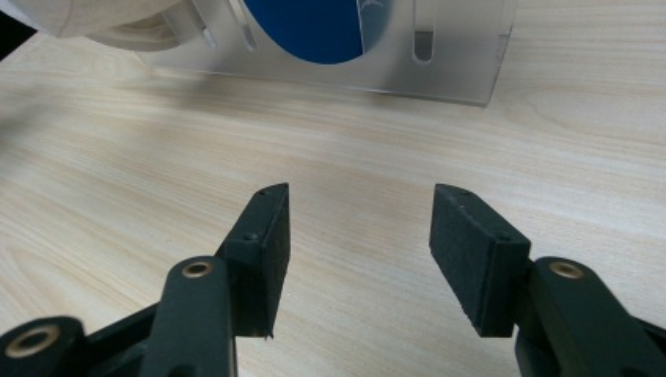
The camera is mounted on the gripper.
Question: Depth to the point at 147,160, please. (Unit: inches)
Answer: Somewhere near 9.6 inches.

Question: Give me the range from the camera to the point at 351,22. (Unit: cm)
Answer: It's about 17.9 centimeters away.

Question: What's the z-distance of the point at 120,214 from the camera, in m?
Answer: It's 0.221 meters away.

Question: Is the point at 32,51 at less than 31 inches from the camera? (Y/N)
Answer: Y

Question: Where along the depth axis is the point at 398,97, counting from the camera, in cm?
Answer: Roughly 21.1 centimeters from the viewpoint.

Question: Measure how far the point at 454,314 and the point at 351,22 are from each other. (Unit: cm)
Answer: I'd say 15.0 centimeters.

